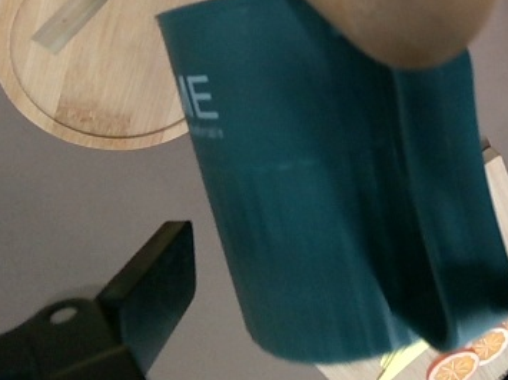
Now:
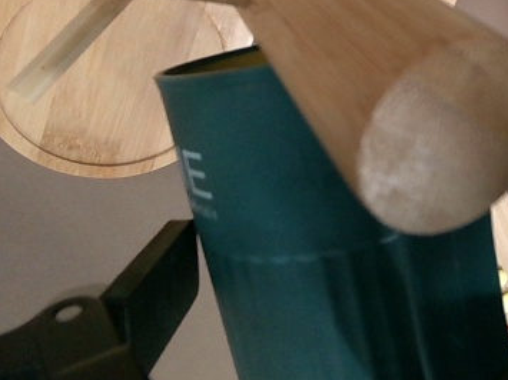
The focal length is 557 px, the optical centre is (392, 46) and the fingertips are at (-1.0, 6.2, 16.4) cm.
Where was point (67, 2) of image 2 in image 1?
out of view
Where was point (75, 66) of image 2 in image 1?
[89, 33]
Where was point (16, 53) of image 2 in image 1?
[32, 27]
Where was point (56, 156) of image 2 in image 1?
[70, 128]
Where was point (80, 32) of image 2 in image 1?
out of view
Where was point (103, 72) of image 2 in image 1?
[114, 46]
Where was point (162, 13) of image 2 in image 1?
out of view
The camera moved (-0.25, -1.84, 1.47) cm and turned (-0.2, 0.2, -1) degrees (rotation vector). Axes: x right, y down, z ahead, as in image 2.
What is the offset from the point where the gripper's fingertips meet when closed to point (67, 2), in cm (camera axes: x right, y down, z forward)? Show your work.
Match in image 1: out of view, so can't triangulate
Depth by eye ≈ 29.3 cm
Right of the camera ≈ -17.3 cm
Down from the camera ≈ -2.4 cm
From the fingertips = (right, down, depth) - fingertips = (-17.3, -2.4, 29.3) - (-1.0, 6.2, 16.4) = (-16.3, -8.6, 12.9) cm
Is that point where the fingertips would close? no
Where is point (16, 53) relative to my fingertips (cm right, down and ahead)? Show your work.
Match in image 1: (32, 27)
Lens distortion: small
Without the rotation = (32, 27) rotated by (0.2, -0.2, 1) degrees = (30, 19)
Parallax in y = 19 - 53 = -34 px
Pixels from centre = 19 - 46 = -27 px
Depth = (focal length * move down - pixels from centre * move ahead) / parallax = (557 * (-1.84) - (-27) * 1.47) / (-34) = (-1024.88 - (-39.69)) / (-34) = -985.19 / (-34) = 29.0 cm
Right of the camera ≈ -19.8 cm
Down from the camera ≈ 0.4 cm
From the fingertips = (right, down, depth) - fingertips = (-19.8, 0.4, 29.0) - (-1.0, 6.2, 16.4) = (-18.8, -5.8, 12.6) cm
Is that point where the fingertips would close? no
